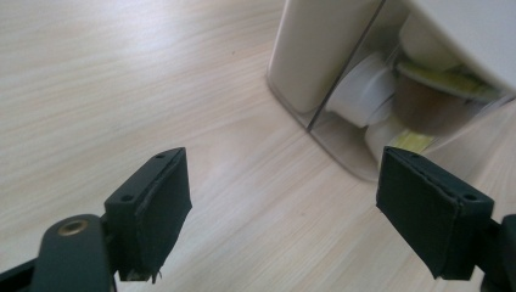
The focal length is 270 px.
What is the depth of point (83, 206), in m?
0.156
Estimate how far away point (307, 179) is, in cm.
19.8
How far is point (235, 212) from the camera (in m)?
0.173
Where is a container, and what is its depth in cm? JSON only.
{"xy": [358, 91], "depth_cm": 17.3}
